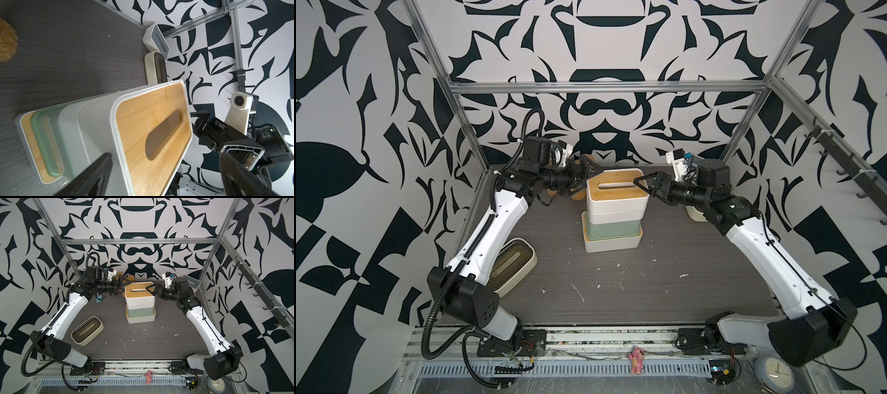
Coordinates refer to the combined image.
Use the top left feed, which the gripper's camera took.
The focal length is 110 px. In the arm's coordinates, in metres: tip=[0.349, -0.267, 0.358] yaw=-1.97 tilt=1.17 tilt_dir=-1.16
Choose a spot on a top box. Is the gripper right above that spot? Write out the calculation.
Top box: pixel (152, 121)
Going straight down, the gripper lands at: (138, 155)
Offset right in the image ≈ 0.020 m
Offset up in the image ≈ 0.031 m
Image right, in the arm's axes = (cos(yaw), sin(yaw)) = (cos(-1.97), sin(-1.97)) = (-0.389, -0.921)
Image up, in the arm's axes = (-sin(yaw), cos(yaw)) = (0.921, -0.389)
Move = offset right · image right + offset up · image up = 0.020 · (-0.389, -0.921) + 0.031 · (0.921, -0.389) = (0.021, -0.030) m
New position = tip + move = (0.349, -0.267) + (0.021, -0.030) = (0.370, -0.297) m
Length of the move = √(0.021² + (-0.030)²) = 0.037 m
Lined up (within 0.02 m)? 0.037 ≥ 0.02, so no
